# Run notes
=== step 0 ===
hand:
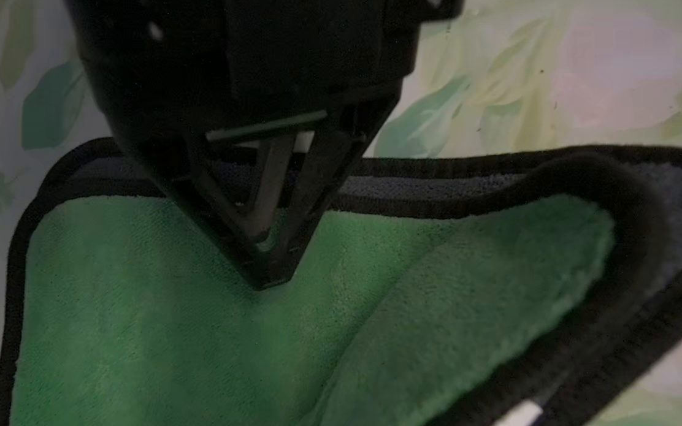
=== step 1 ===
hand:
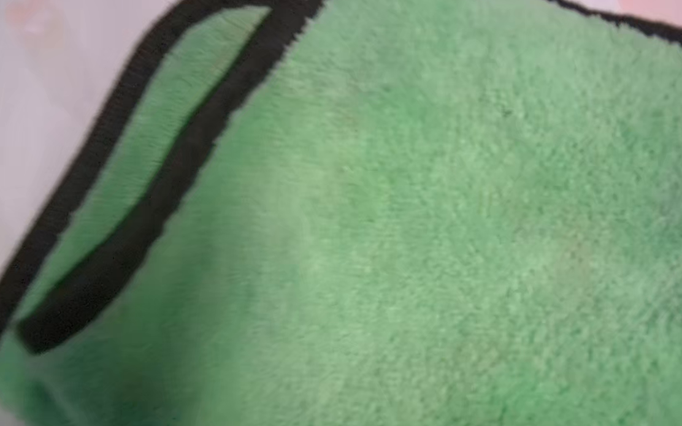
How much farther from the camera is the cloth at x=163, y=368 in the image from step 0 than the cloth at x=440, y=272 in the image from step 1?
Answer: 7.1cm
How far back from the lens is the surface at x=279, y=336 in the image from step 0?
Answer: 15.4cm
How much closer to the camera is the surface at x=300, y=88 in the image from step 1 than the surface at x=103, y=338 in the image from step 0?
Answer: 6.5cm
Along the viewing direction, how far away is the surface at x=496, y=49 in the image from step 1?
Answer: 11.5cm
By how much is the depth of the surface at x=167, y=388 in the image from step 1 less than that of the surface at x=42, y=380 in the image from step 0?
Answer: 8.8cm
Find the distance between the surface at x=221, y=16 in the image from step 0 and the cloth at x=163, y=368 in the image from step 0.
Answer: 15.0cm
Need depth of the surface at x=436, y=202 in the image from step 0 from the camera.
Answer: 14.8cm
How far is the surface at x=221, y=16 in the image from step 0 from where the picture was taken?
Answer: 6.6cm
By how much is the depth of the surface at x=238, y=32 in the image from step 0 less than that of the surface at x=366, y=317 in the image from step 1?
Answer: 3.0cm
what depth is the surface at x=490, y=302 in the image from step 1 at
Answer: 9.6cm
